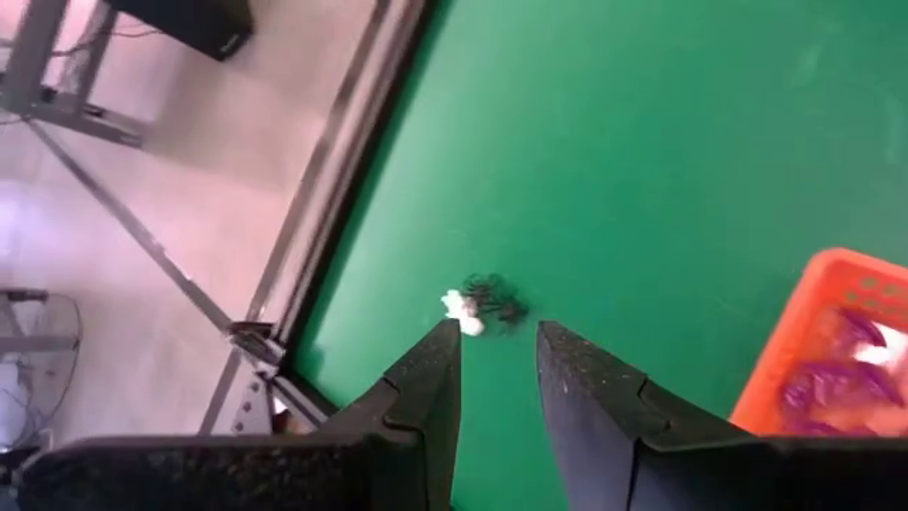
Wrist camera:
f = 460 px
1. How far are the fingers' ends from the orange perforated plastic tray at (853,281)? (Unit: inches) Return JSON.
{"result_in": 6.9}
